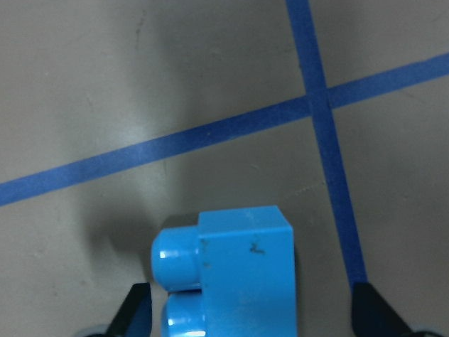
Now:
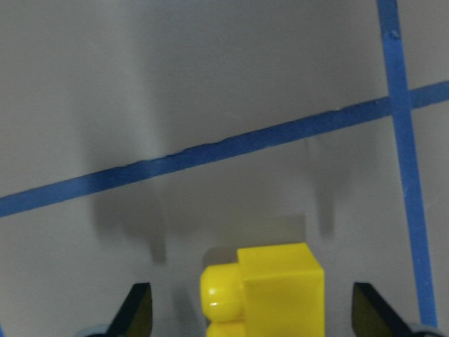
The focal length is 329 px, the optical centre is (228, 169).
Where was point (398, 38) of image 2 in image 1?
out of view
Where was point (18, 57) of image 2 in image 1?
out of view
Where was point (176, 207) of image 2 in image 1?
out of view
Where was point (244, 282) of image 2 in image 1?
moved
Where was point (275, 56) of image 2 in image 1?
out of view
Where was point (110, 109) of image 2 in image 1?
out of view
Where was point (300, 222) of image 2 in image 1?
out of view
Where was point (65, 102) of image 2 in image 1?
out of view
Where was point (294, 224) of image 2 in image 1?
out of view
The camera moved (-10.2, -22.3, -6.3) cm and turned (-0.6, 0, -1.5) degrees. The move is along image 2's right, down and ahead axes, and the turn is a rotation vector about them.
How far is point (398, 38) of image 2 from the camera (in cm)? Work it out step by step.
In image 1: out of view, so can't triangulate
Depth by eye ≈ 16.3 cm
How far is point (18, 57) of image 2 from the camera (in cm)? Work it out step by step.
In image 1: out of view, so can't triangulate
Depth by eye ≈ 15.4 cm
